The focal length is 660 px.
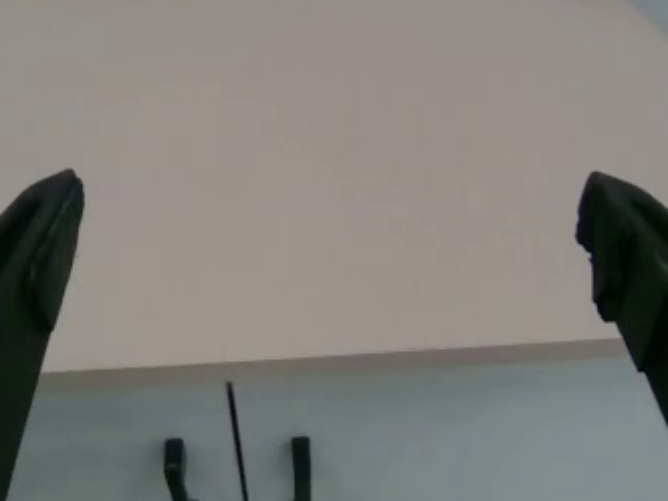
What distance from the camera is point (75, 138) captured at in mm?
460

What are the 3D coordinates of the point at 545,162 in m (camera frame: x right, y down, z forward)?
(0.143, -0.060, 0.457)

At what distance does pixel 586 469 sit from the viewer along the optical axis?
0.469 meters

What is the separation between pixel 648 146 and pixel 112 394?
0.390 meters

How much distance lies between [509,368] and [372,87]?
0.244 metres

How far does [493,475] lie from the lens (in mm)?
464

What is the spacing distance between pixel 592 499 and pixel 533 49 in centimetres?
35.4

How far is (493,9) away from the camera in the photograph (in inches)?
23.81

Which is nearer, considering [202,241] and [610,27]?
[202,241]

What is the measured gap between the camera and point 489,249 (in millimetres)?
400

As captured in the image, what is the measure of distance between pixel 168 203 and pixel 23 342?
335mm

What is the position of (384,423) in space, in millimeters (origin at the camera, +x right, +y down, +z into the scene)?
(29, 103, 406)

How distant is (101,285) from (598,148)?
0.343m

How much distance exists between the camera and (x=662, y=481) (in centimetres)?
49.3

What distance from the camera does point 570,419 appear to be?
41.8 centimetres

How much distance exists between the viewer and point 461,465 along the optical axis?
0.452 meters

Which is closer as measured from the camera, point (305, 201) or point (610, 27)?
point (305, 201)

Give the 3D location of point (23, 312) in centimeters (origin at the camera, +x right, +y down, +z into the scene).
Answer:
(-4.4, 0.9, 9.2)

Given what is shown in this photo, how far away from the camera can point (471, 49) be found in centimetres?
55.6

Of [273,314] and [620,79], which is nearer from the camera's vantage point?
[273,314]

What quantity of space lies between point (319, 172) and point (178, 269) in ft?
0.390
